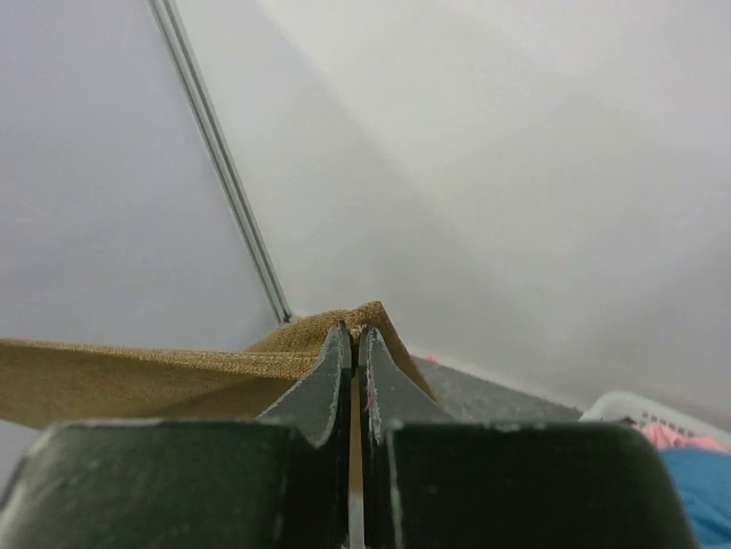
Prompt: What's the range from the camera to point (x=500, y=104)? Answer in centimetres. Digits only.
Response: 53.8

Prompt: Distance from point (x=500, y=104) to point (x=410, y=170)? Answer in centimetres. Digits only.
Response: 17.0

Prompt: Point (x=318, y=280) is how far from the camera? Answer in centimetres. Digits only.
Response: 97.0

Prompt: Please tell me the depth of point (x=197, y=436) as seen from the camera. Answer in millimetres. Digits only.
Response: 34

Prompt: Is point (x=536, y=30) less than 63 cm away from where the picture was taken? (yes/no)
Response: Yes

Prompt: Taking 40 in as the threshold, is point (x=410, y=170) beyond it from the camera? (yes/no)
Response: No

